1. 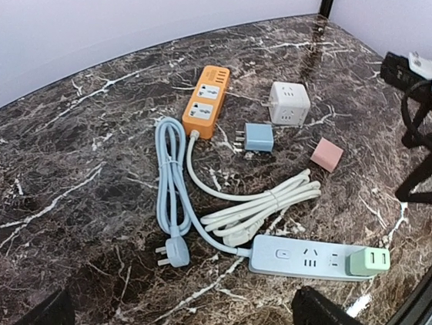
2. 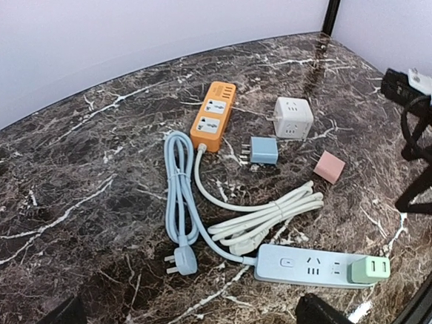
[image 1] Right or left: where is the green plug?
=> Right
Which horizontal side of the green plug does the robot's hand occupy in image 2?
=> Left
